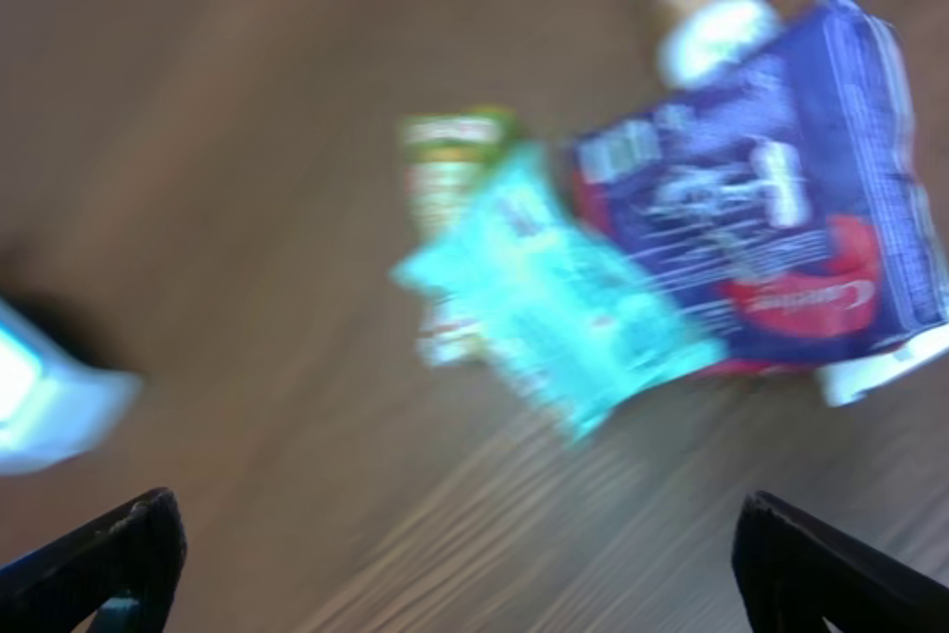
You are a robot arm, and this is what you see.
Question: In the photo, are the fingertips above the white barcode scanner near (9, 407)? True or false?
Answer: False

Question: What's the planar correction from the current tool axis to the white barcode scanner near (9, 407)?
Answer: Left: 12.2 inches, down: 5.9 inches

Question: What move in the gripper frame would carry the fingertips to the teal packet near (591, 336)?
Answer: Right: 2.3 inches, down: 1.7 inches, forward: 6.1 inches

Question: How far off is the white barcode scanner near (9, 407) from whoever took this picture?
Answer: About 15.4 inches

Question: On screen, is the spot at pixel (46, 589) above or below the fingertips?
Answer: Below

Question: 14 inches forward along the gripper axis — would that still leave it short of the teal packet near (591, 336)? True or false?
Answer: False

